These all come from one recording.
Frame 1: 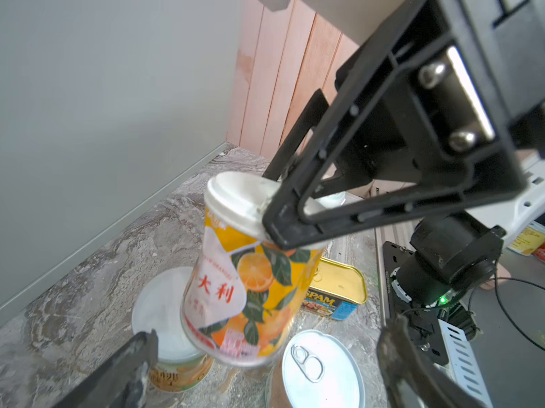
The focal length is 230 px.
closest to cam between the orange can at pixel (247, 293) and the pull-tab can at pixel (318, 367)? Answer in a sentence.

Comparing the orange can at pixel (247, 293) with the pull-tab can at pixel (318, 367), the nearer to the camera is the orange can.

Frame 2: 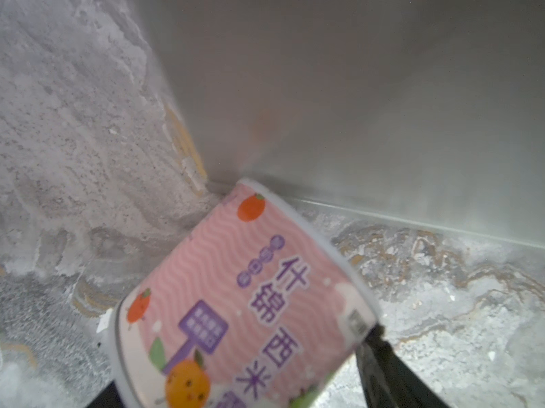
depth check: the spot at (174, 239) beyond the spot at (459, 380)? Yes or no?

no

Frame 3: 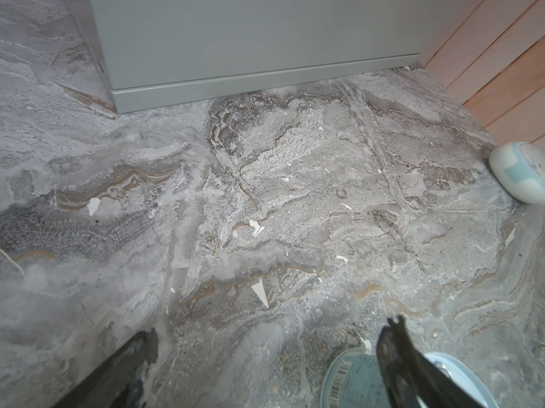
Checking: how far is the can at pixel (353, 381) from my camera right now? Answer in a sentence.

The can at pixel (353, 381) is at a depth of 13.5 cm.

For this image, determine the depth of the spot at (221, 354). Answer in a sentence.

The range from the camera to the spot at (221, 354) is 14.3 cm.

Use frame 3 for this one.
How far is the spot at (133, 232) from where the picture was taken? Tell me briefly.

The spot at (133, 232) is at a depth of 15.7 cm.

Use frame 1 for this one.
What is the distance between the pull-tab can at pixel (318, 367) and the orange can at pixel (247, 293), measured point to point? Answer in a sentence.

The actual distance between the pull-tab can at pixel (318, 367) and the orange can at pixel (247, 293) is close to 15.9 cm.

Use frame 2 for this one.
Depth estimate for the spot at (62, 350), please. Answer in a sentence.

The spot at (62, 350) has a depth from the camera of 11.0 cm.

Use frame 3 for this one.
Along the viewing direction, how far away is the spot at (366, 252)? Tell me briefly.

The depth of the spot at (366, 252) is 22.1 cm.

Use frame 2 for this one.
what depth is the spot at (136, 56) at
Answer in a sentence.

The spot at (136, 56) appears at a camera distance of 12.8 cm.

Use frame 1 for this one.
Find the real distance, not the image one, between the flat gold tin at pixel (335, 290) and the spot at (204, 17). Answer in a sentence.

Going straight from the flat gold tin at pixel (335, 290) to the spot at (204, 17) covers 39.9 cm.

